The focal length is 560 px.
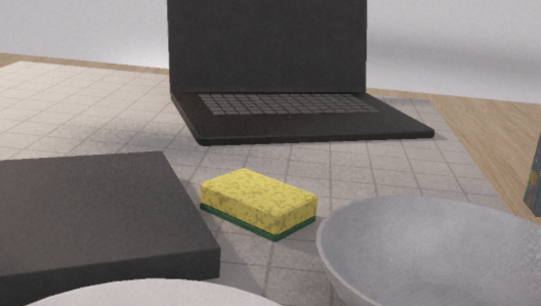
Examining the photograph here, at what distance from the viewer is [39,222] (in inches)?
16.94

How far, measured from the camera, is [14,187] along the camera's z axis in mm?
486

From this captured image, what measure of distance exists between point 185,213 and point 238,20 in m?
0.527

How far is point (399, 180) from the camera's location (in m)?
0.638

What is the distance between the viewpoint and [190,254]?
405 millimetres

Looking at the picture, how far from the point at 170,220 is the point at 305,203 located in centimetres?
12.3

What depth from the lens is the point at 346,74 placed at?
98.8 cm

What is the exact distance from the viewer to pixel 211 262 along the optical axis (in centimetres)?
41.4

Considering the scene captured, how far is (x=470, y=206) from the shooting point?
1.487ft

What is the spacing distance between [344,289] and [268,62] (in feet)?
2.153

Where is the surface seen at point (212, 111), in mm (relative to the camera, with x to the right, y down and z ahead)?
(-82, -60, 810)

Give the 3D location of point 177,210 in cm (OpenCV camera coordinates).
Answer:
(-7.6, 4.7, 46.6)

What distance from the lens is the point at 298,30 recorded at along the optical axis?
95.2cm

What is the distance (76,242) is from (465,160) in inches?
19.97
